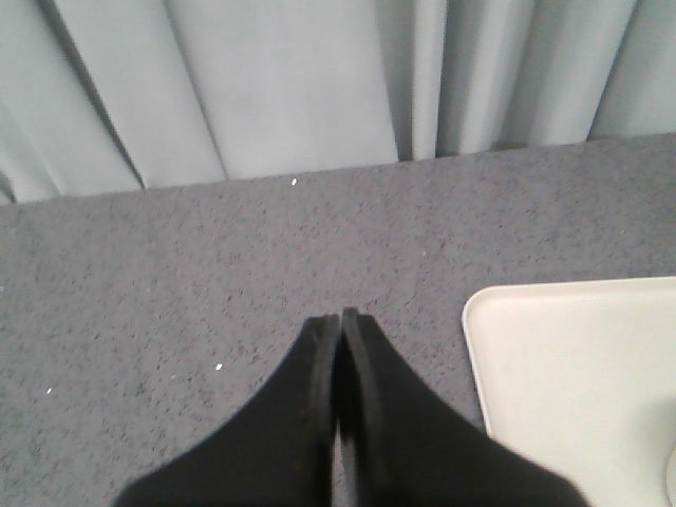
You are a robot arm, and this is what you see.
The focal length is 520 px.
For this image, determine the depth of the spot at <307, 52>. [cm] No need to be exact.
47
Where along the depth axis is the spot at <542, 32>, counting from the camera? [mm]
528
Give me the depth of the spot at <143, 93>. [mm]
468
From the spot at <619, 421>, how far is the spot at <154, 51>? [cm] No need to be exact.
46
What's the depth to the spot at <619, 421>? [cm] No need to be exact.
36
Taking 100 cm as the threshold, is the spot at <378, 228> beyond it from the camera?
No
